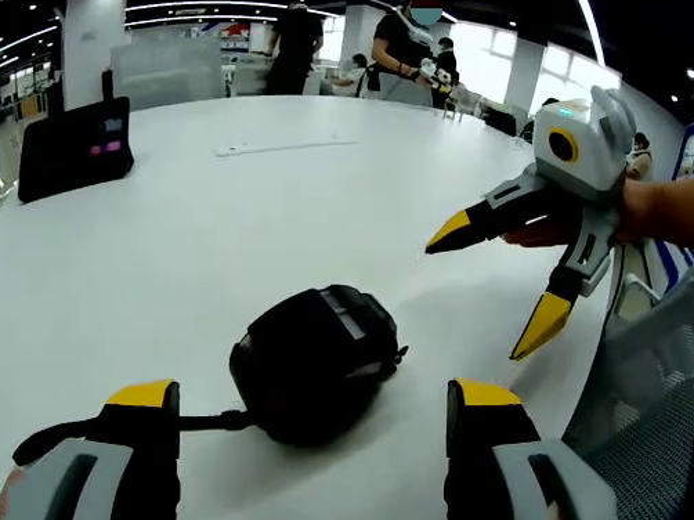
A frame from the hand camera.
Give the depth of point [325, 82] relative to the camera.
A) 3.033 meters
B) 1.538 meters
A
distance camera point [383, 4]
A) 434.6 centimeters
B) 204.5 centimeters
A
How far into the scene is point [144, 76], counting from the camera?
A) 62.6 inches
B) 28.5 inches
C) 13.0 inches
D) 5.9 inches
B
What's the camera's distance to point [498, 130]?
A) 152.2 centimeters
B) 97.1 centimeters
A
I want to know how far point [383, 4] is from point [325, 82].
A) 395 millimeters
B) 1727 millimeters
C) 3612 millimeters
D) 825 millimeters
C
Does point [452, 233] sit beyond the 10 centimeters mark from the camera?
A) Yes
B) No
A
